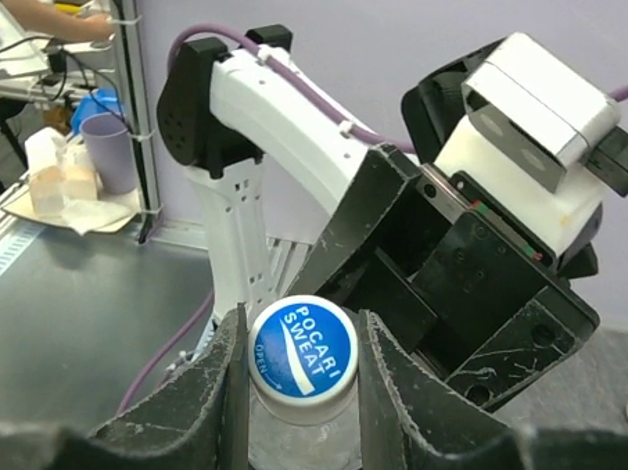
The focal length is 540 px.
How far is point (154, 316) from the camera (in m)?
0.794
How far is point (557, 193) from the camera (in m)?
0.187
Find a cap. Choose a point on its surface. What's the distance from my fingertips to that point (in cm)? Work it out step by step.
Where the fingertips would meet: at (309, 328), depth: about 14.9 cm
Cap: at (301, 340), depth: about 13.6 cm
Forward = object depth - fingertip depth = 13.6 - 14.9 = -1.3 cm
Right of the fingertips: about -0.2 cm
Down from the fingertips: about 0.1 cm
Straight-line distance = sqrt(forward^2 + right^2 + down^2) = sqrt((-1.3)^2 + (-0.2)^2 + 0.1^2) = 1.3 cm
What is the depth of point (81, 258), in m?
0.873
